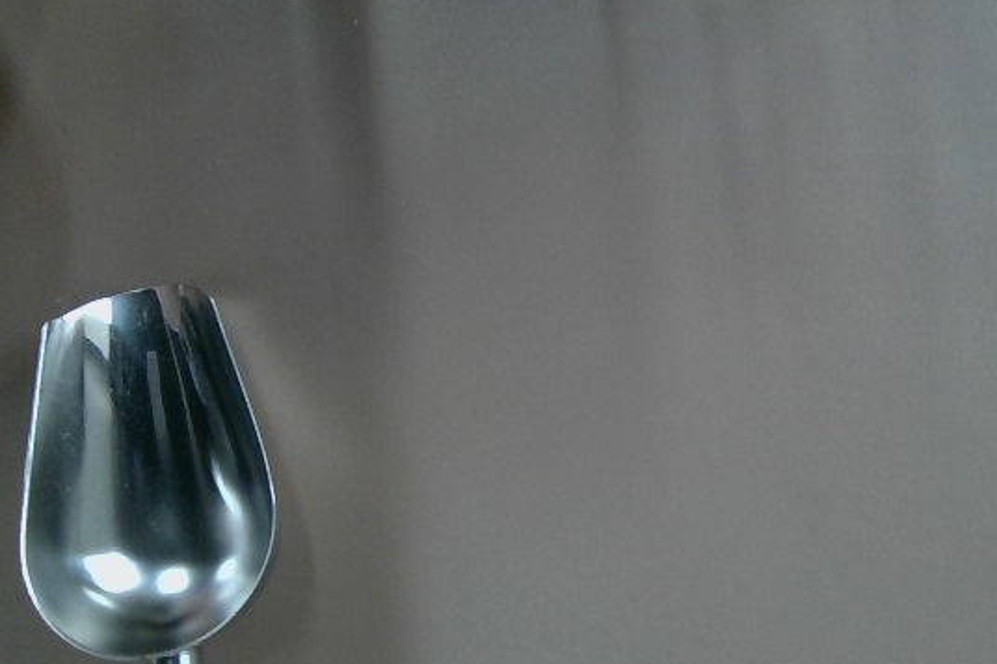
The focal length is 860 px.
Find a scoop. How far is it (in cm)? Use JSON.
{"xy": [147, 493], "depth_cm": 34.3}
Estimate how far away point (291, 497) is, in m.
0.371
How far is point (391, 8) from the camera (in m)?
0.372
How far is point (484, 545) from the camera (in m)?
0.374
